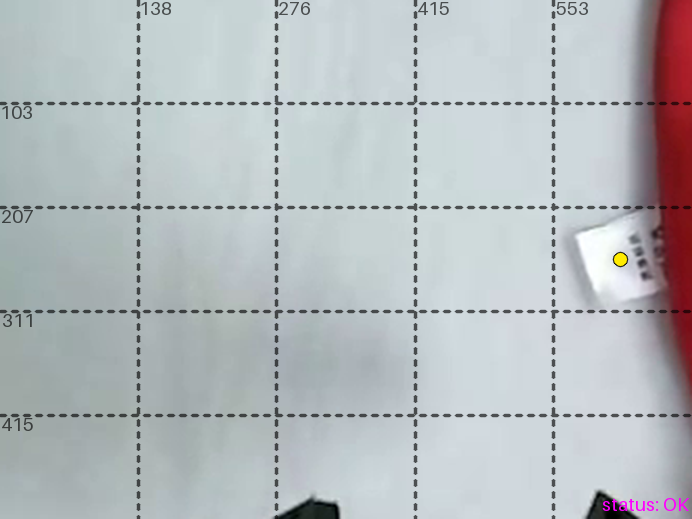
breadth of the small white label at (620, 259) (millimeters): 17
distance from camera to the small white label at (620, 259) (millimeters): 178
